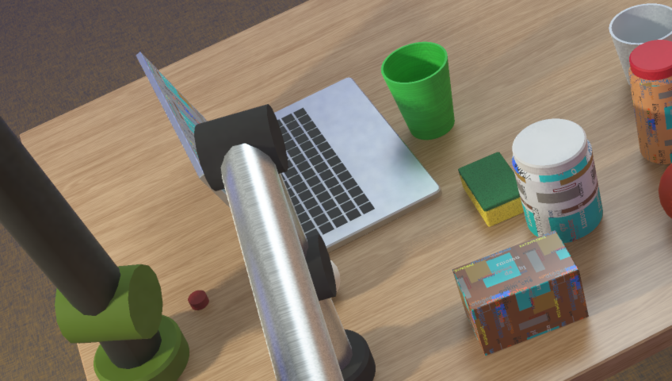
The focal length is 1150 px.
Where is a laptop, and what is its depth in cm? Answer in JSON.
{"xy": [327, 159], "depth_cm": 154.0}
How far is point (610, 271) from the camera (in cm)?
127.5
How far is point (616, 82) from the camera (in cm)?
150.9
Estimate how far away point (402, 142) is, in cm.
152.4
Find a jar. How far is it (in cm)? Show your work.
Position in the image: (557, 179)
Edges: (544, 119), (569, 241)
Apparent size = sqrt((569 - 544)**2 + (241 - 119)**2) = 125 px
Real size ~ 14.1 cm
Distance = focal length * real size / apparent size = 1150 * 14.1 / 125 = 129.7 cm
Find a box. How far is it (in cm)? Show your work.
Position in the image: (521, 292)
Edges: (466, 313), (578, 270)
Apparent size = sqrt((578 - 466)**2 + (313 - 270)**2) = 120 px
Real size ~ 12.3 cm
Distance = focal length * real size / apparent size = 1150 * 12.3 / 120 = 117.9 cm
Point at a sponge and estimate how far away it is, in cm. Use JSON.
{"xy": [492, 188], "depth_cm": 138.0}
